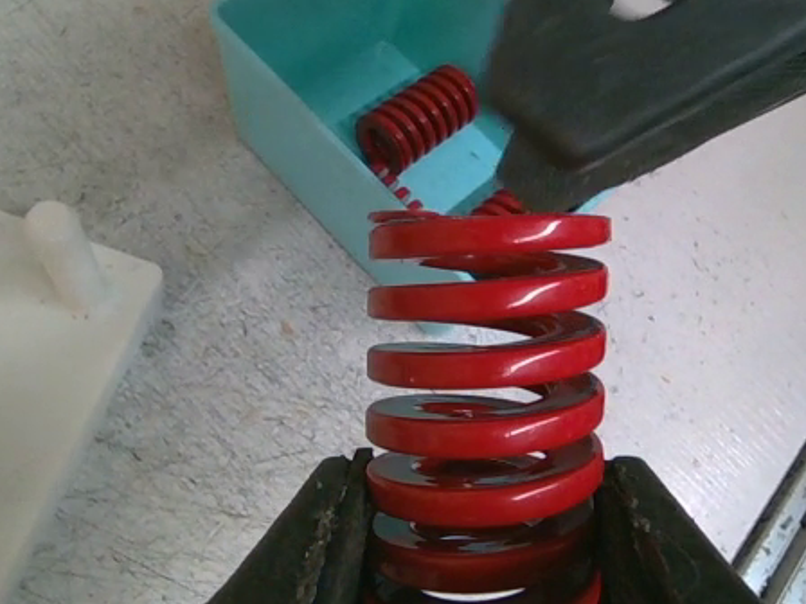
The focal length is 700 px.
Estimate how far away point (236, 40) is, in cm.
24.0
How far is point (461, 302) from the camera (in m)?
0.083
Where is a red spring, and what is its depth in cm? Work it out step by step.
Position in the image: (484, 482)
Opposite edges: (372, 441), (599, 448)
Span in pixels = √((599 - 372)² + (448 - 441)²) = 227 px
Actual span ≈ 2.8 cm
Depth = focal length · actual span / span in pixels = 700 · 2.8 / 227 = 8.6 cm
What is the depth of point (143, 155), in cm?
28.9
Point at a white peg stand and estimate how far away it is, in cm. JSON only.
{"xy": [26, 317], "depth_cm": 23.4}
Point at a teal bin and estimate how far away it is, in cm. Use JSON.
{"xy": [333, 33], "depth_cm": 31.1}
